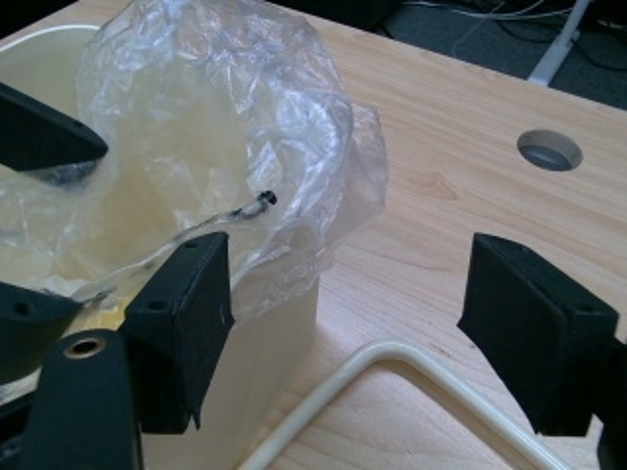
| farther of the bucket wall seen at (270,343) and pixel (559,354) | the bucket wall seen at (270,343) |
| farther of pixel (405,197) and pixel (478,44) | pixel (478,44) |
| farther of pixel (289,101) and pixel (152,77) | pixel (152,77) |
| farther of pixel (543,396) and pixel (284,266) | pixel (284,266) |
| est. distance the bucket wall seen at (270,343) to pixel (559,354) | 14 centimetres |
| real distance pixel (478,44) to pixel (289,101) | 175 centimetres |
